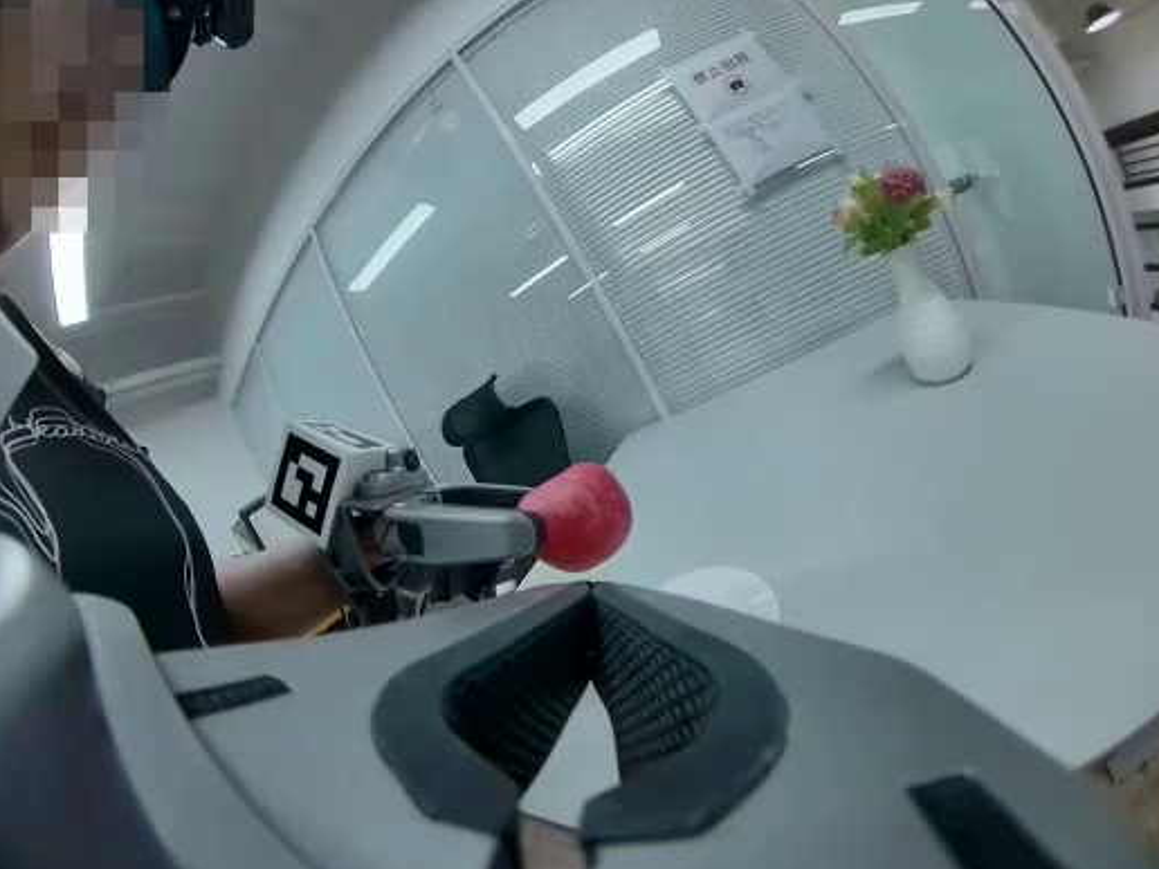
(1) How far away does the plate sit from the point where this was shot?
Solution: 30.8 centimetres
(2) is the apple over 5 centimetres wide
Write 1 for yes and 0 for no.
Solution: 1
